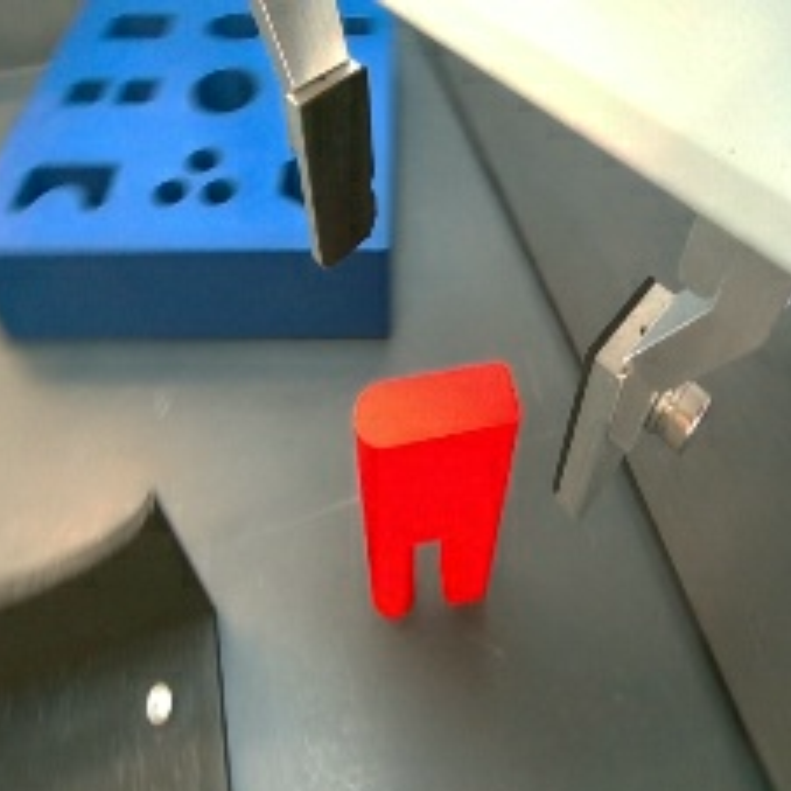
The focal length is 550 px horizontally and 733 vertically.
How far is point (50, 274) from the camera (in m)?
0.288
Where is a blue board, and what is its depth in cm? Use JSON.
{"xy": [148, 183], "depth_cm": 30.4}
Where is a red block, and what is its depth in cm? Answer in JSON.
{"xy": [432, 449], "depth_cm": 17.1}
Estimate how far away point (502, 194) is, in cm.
38.2
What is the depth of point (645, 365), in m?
0.109
